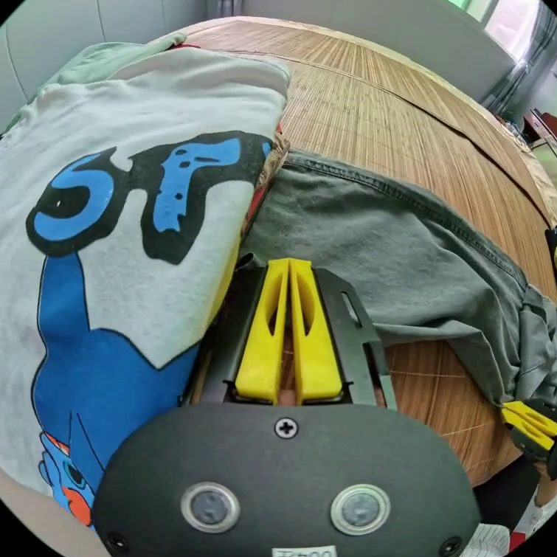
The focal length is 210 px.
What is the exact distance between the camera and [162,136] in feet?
0.328

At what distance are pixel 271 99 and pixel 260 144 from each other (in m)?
0.064

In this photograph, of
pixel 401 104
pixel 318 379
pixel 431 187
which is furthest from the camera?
pixel 401 104

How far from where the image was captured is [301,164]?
23.8 centimetres

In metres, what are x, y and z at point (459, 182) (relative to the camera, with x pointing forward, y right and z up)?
(0.298, 0.368, 0.190)

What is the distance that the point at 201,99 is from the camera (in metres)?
0.121

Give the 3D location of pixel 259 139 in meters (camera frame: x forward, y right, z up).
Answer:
(0.107, -0.012, 0.082)

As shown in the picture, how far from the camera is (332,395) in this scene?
62 millimetres

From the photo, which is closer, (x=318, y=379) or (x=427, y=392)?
(x=318, y=379)

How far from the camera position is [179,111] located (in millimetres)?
114

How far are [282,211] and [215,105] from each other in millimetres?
123

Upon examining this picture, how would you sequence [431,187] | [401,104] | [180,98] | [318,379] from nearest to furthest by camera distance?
1. [318,379]
2. [180,98]
3. [431,187]
4. [401,104]

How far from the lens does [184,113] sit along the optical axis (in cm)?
11.3

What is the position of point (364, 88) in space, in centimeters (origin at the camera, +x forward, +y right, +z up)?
(35.7, 21.1, 47.1)

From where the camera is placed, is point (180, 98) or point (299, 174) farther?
point (299, 174)

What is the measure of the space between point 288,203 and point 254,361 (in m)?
0.186

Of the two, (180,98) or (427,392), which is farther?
(427,392)

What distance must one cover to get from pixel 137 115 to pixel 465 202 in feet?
1.631

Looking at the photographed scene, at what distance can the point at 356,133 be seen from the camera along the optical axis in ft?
0.935

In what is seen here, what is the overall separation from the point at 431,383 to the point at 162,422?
250 millimetres

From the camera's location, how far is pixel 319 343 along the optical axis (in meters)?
0.077

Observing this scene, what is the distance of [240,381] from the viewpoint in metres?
0.065

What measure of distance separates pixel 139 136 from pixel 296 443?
0.174 metres
